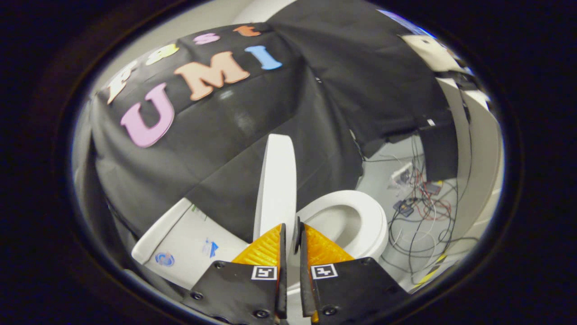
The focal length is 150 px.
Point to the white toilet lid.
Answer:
(276, 185)

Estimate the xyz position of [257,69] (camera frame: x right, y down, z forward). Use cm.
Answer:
(-19.9, -64.7, 64.7)

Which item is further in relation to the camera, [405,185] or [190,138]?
[405,185]

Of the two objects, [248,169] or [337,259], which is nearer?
[337,259]

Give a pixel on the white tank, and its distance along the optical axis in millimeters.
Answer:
[189, 244], 262 millimeters

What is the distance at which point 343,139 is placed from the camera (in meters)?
0.987

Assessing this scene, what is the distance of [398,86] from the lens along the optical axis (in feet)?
2.103

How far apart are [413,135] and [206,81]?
1.522 metres

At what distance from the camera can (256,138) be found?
70.2 centimetres

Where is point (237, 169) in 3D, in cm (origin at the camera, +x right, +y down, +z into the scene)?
(-25.4, 0.3, 65.6)

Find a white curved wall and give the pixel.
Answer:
(478, 149)

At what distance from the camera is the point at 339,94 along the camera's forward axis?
3.116 ft

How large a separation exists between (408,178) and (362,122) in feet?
1.982

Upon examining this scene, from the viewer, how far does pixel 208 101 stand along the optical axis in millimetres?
546

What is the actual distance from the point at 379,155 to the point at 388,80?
0.722 metres

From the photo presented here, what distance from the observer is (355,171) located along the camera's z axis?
1030 millimetres

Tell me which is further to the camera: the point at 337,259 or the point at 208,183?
the point at 208,183

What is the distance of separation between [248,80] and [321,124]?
0.543 meters

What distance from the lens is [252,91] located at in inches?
25.86

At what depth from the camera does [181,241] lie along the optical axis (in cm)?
24.2
